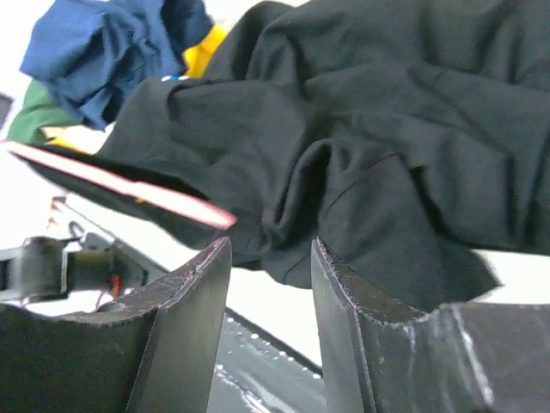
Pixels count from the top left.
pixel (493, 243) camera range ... 21.2 cm
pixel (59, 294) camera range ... 45.2 cm
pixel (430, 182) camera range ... 21.7 cm
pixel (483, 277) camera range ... 22.8 cm
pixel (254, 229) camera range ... 27.3 cm
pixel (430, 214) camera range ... 22.2 cm
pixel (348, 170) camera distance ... 21.7 cm
